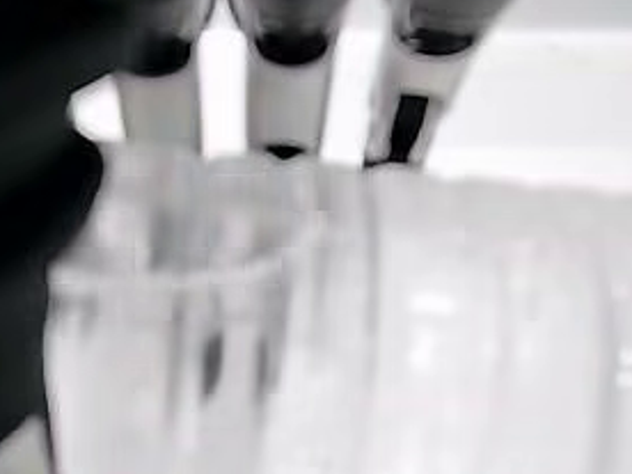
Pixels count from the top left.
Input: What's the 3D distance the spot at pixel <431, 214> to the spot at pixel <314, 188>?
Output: The actual distance between the spot at pixel <431, 214> and the spot at pixel <314, 188> is close to 1.5 cm.
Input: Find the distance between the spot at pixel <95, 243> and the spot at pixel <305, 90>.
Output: The distance from the spot at pixel <95, 243> to the spot at pixel <305, 90> is 6.3 cm.
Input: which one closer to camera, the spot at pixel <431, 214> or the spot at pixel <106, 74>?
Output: Checking the spot at pixel <431, 214> against the spot at pixel <106, 74>, the one with less depth is the spot at pixel <106, 74>.
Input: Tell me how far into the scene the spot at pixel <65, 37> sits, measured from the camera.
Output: In camera coordinates, the spot at pixel <65, 37> has a depth of 5.2 cm.
